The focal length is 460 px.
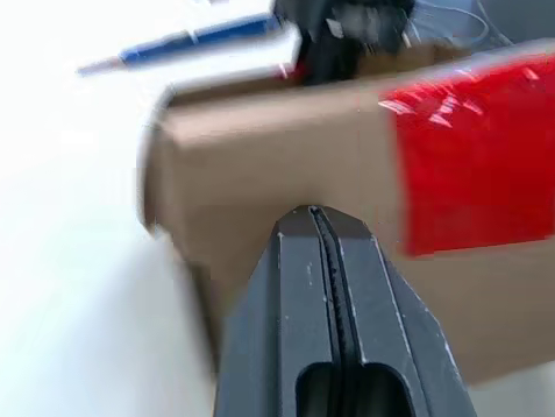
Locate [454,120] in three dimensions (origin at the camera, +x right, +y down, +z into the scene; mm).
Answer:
(40, -20, 102)

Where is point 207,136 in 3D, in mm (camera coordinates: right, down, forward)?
(-14, -15, 94)

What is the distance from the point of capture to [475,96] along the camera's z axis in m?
0.101

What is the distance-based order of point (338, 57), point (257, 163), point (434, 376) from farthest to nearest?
1. point (338, 57)
2. point (257, 163)
3. point (434, 376)

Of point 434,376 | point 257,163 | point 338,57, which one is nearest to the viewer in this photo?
point 434,376

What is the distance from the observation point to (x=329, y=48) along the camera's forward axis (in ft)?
0.575

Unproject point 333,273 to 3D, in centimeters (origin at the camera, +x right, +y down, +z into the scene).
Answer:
(0.9, 1.0, 7.2)

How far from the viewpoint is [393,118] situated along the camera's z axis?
0.101m

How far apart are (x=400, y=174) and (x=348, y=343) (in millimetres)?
53

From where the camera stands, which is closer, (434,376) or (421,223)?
(434,376)

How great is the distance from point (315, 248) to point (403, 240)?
42mm

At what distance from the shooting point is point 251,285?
0.241 feet

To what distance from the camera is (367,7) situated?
0.157 m

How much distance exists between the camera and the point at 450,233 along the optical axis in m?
0.112

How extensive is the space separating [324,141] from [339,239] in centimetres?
2.9

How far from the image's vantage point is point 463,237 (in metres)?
0.113

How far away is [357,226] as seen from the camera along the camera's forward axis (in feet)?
0.282

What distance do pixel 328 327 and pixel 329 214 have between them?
3.3 cm

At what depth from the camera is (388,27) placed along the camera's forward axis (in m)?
0.168

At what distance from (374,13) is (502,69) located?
2.85 inches

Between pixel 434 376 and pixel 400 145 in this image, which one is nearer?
pixel 434 376

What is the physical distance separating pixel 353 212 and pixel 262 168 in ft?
0.078
